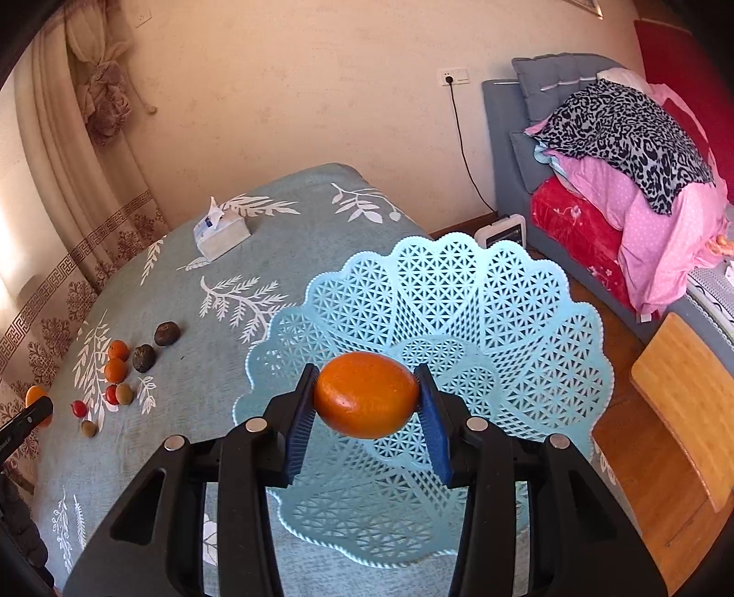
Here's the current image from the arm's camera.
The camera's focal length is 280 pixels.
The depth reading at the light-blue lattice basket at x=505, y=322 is 178 mm.
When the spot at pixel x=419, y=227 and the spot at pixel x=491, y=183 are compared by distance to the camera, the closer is the spot at pixel x=419, y=227.
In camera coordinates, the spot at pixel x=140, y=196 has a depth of 910 mm.
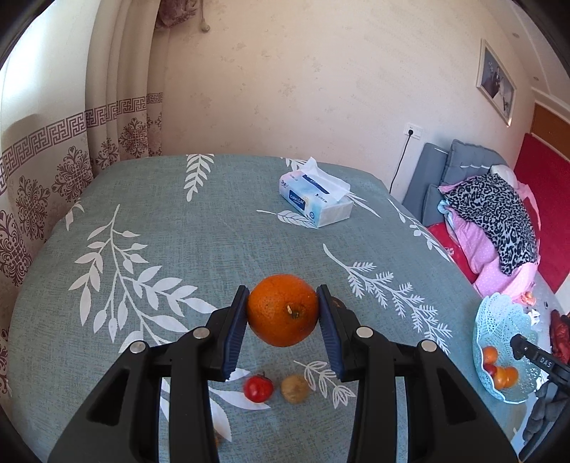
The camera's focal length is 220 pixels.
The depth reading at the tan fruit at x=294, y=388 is 162 mm.
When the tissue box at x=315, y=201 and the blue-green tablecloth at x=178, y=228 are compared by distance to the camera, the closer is the blue-green tablecloth.
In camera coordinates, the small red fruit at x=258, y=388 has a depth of 159 mm.
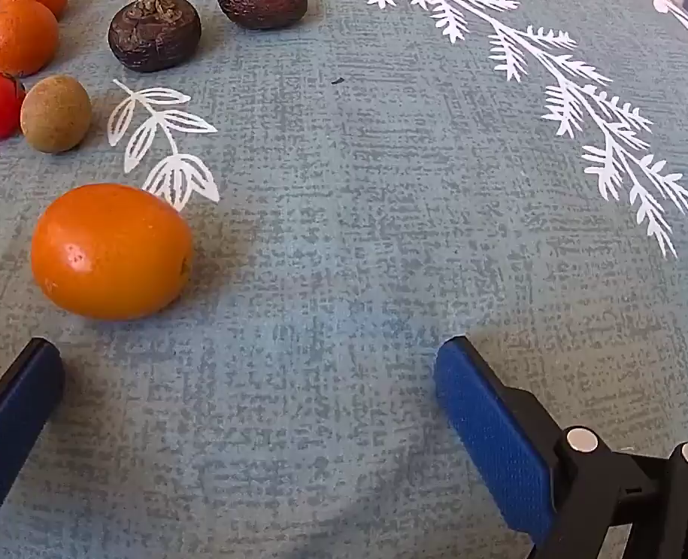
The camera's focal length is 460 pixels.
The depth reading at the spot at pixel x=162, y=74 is 163 mm.
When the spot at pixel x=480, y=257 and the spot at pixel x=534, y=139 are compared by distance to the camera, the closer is the spot at pixel x=480, y=257.
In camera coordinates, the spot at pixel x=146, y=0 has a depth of 150 mm.
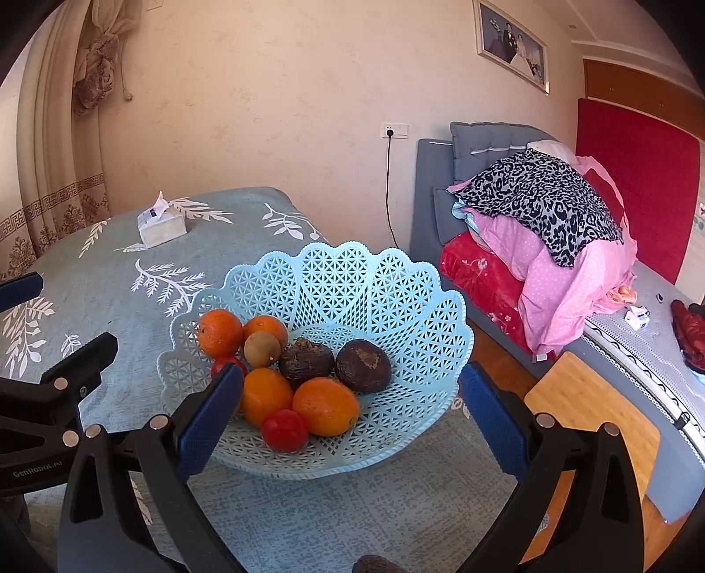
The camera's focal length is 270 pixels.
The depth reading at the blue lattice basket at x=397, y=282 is 235 mm.
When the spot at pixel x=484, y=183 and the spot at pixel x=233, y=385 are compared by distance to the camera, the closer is the spot at pixel x=233, y=385.
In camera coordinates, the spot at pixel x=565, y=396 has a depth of 567 mm.
